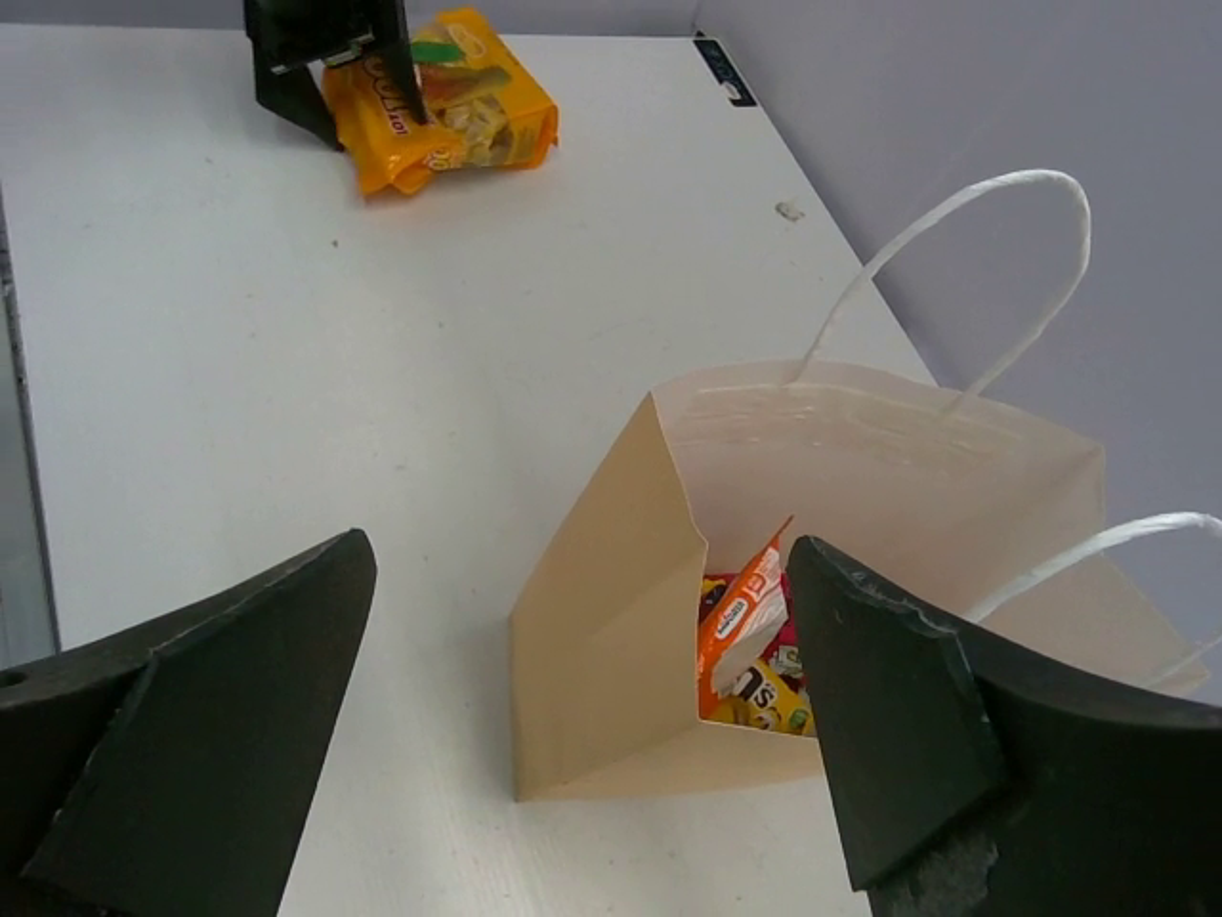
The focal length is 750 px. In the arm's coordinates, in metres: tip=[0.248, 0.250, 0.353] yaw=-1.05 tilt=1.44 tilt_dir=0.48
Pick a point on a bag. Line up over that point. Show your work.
Bag: at (948, 488)
Spot straight below the gripper: (422, 791)
Gap right in the picture ≈ 0.209 m
Gap up in the picture ≈ 0.114 m
Picture right, in the arm's axes = (cos(yaw), sin(yaw)) = (cos(-1.05), sin(-1.05)) = (0.498, -0.867)
Picture up, in the arm's axes = (-sin(yaw), cos(yaw)) = (0.867, 0.498)
Move = gap right × picture right + gap up × picture up = 0.209 × (0.498, -0.867) + 0.114 × (0.867, 0.498) = (0.203, -0.124) m
Goal = tip + move = (0.248, 0.250) + (0.203, -0.124) = (0.451, 0.126) m
Length of the move = √(0.203² + (-0.124)²) = 0.238 m
Lined up to begin with (within 0.02 m)? 0.238 ≥ 0.02, so no
